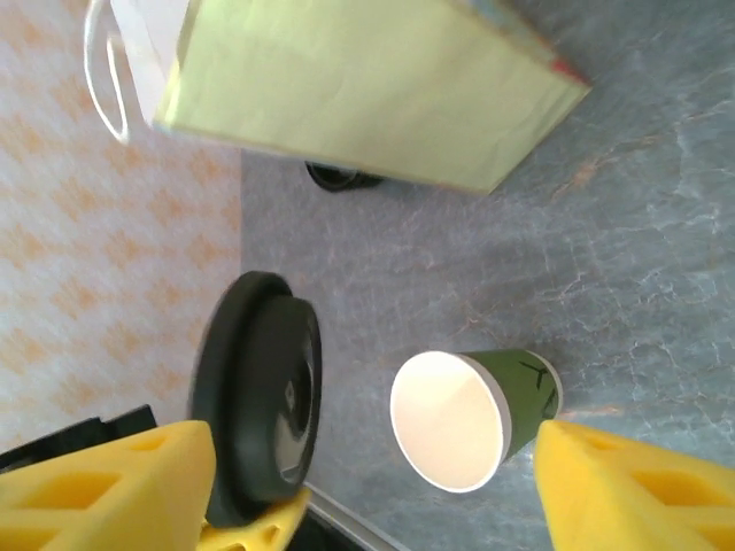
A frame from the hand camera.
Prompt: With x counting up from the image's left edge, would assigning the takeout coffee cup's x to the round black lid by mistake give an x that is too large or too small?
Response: too large

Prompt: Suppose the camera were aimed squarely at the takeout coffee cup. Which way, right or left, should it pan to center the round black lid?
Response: left

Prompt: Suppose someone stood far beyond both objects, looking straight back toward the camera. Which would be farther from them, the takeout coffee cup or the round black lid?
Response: the round black lid

